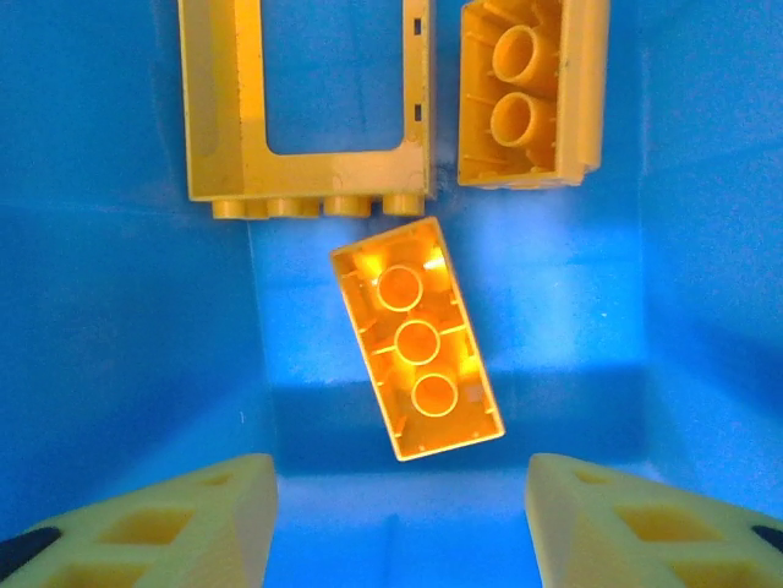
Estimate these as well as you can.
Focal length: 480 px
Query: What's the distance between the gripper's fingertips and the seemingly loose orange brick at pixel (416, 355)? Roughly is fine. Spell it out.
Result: two inches
